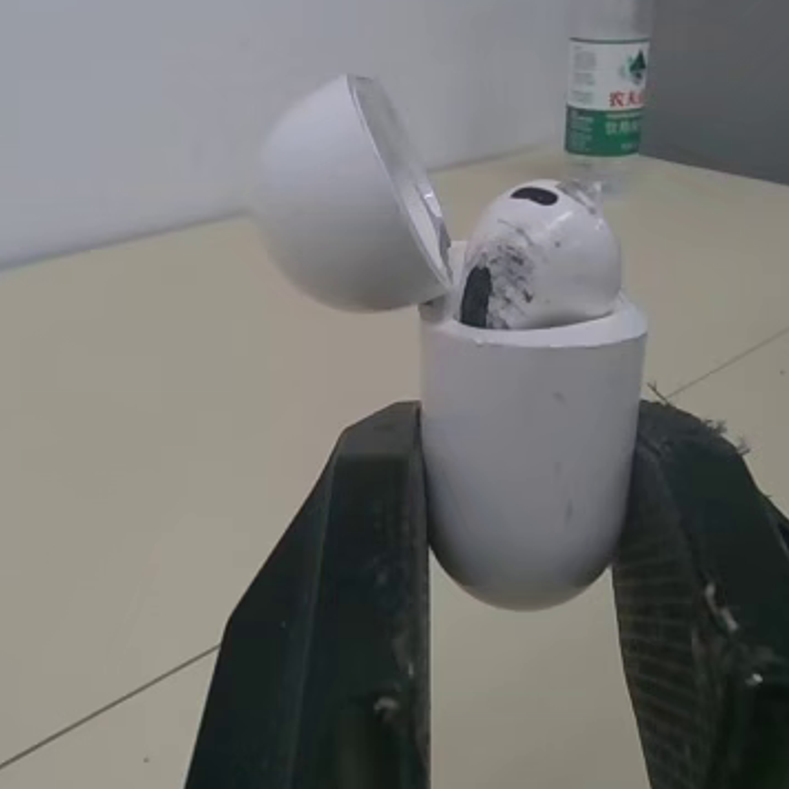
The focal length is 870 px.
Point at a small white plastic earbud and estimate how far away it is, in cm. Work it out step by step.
Pixel: (544, 255)
Edges: (465, 254), (619, 254)
Size in pixels = 619 − 465 = 154 px
Real size ≈ 1.4 cm
Depth = focal length × real size ÷ size in pixels = 870 × 1.4 ÷ 154 = 7.9 cm
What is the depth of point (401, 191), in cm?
7.3
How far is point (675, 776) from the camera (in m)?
0.069
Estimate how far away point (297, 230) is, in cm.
7.4
